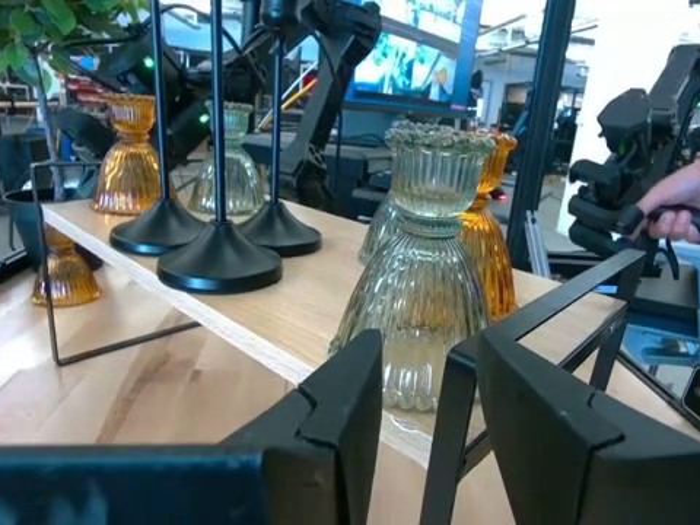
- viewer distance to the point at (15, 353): 553 mm
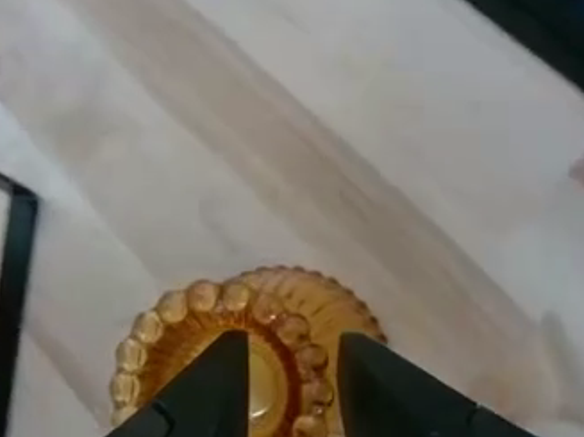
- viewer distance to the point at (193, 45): 211 mm
